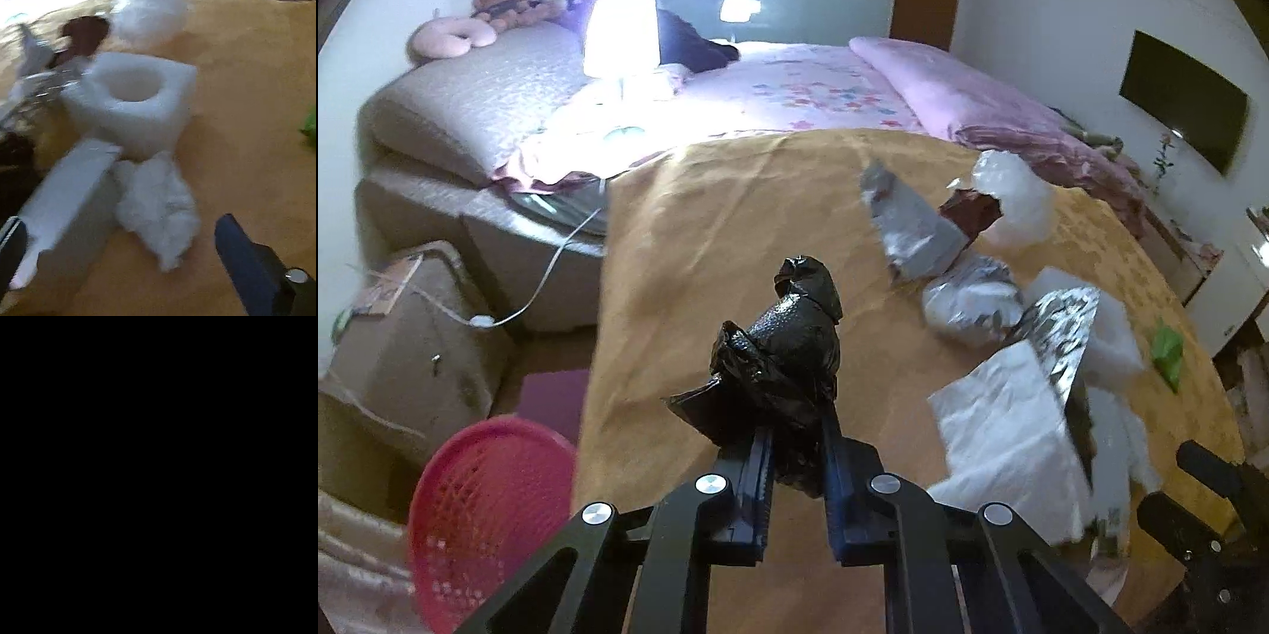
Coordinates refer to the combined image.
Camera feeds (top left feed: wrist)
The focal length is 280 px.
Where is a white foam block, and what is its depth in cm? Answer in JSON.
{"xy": [136, 104], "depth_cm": 16.6}
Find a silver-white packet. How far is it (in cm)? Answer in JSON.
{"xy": [69, 208], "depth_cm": 13.8}
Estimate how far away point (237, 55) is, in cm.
25.1
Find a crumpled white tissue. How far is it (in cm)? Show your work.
Position in the image: (159, 212)
Endpoints: (123, 227), (190, 193)
Size in pixels = sqrt((190 - 123)^2 + (227 - 193)^2) = 75 px
Physical size: about 4.2 cm
Depth = focal length * physical size / size in pixels = 280 * 4.2 / 75 = 15.7 cm
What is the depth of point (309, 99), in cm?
19.7
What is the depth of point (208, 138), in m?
0.190
